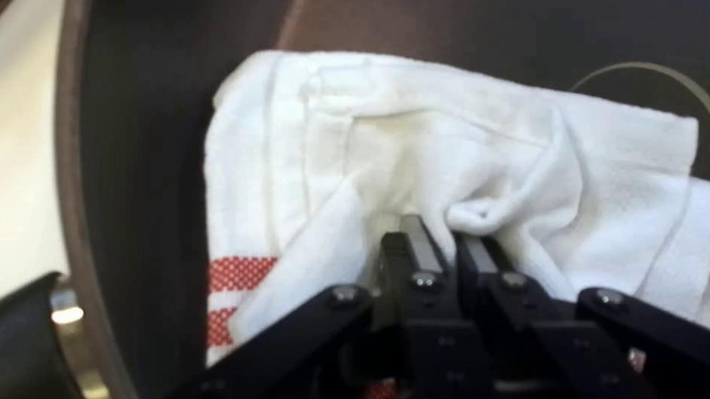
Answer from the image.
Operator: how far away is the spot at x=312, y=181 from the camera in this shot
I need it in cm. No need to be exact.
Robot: around 15 cm
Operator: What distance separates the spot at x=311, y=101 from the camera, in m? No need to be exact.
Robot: around 0.15 m
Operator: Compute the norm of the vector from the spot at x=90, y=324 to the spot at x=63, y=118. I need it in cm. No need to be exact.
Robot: around 5 cm
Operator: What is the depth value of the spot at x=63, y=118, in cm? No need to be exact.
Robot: around 13 cm
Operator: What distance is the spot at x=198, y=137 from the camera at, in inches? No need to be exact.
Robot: around 7 in
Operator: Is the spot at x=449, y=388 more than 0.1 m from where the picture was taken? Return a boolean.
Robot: false
